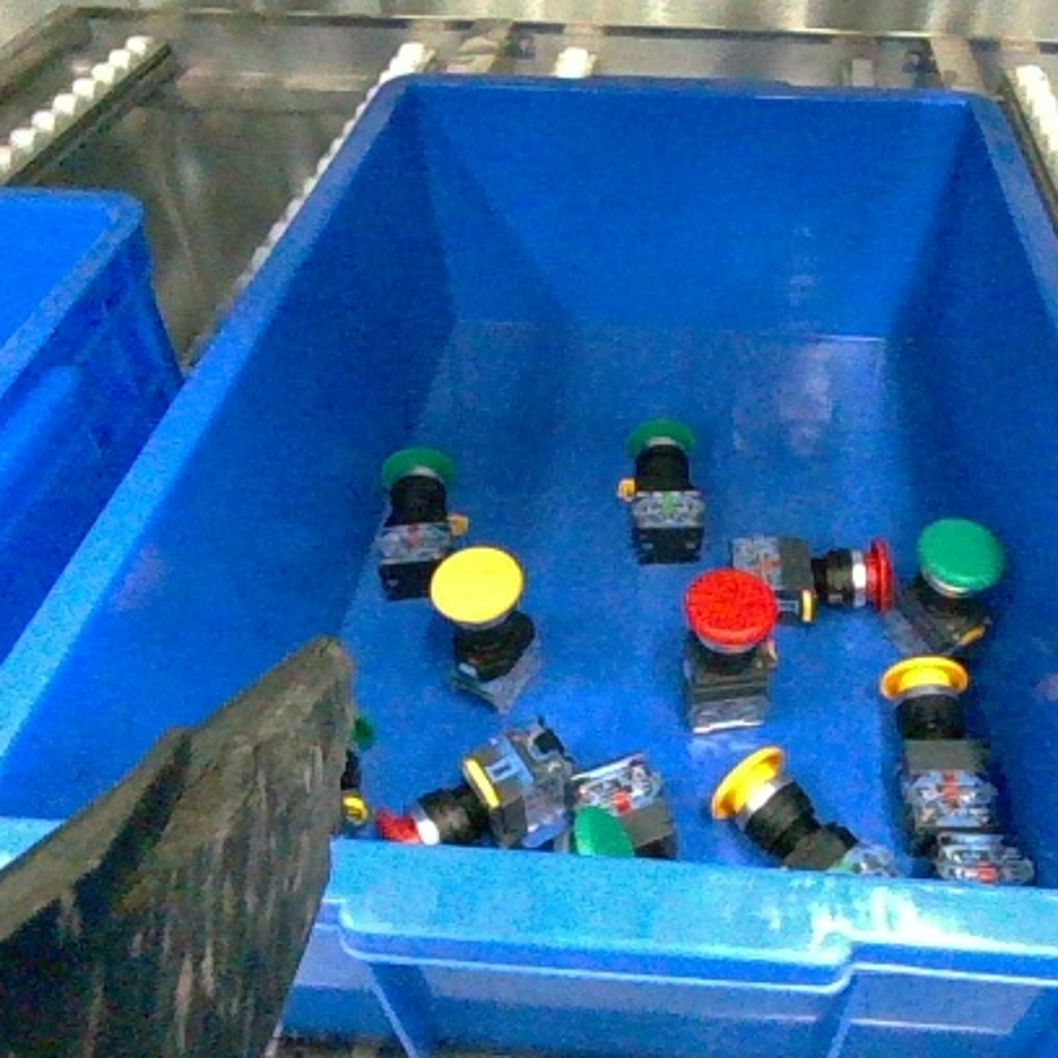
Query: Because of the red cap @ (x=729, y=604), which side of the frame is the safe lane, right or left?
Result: Left.
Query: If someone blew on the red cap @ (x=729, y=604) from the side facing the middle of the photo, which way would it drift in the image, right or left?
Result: Right.
